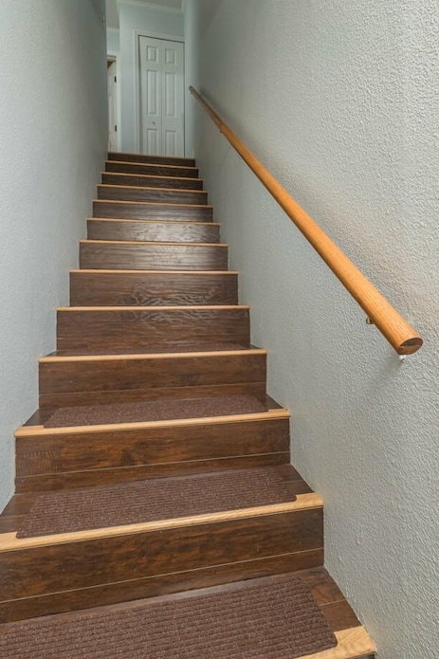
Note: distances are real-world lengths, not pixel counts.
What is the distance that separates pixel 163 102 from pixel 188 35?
91cm

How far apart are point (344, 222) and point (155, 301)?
1.13 metres

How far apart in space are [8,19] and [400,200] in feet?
4.09

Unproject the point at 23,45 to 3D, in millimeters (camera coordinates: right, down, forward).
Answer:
(-656, -951, 1231)

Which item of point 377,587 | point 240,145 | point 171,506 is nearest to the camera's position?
point 377,587

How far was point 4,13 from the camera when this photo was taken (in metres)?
1.07

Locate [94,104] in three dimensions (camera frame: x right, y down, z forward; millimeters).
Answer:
(-882, -1590, 2620)

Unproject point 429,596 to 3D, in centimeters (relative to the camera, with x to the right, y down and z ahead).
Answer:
(41, 52, 79)

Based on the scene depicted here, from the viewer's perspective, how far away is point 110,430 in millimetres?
1277

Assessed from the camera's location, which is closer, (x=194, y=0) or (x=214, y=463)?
(x=214, y=463)

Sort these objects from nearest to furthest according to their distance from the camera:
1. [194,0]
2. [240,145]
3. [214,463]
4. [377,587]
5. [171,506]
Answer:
[377,587] → [171,506] → [214,463] → [240,145] → [194,0]

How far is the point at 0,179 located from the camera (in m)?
1.08

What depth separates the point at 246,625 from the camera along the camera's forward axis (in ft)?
3.29

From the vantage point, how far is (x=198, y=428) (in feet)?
4.42

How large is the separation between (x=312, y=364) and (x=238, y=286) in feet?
2.95

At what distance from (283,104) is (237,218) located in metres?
0.72

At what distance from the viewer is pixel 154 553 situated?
1080 millimetres

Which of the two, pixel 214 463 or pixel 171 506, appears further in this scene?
pixel 214 463

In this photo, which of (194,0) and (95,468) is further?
(194,0)

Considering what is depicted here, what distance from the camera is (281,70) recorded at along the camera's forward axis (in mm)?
1448

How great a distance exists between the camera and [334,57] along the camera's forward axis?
1.06 m

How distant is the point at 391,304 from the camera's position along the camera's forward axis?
84cm

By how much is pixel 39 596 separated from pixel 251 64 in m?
2.21
